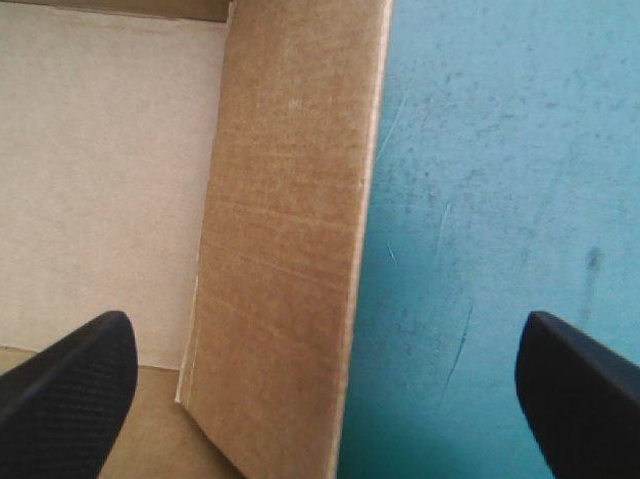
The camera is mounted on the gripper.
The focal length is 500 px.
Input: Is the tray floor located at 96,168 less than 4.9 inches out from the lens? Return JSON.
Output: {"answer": false}
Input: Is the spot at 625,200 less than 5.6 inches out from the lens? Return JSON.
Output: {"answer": false}
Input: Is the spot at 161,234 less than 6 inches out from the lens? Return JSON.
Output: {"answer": false}
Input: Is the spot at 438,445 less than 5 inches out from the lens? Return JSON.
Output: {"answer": false}
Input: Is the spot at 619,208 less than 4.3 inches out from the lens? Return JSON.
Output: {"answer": false}
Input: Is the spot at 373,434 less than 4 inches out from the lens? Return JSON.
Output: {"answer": false}
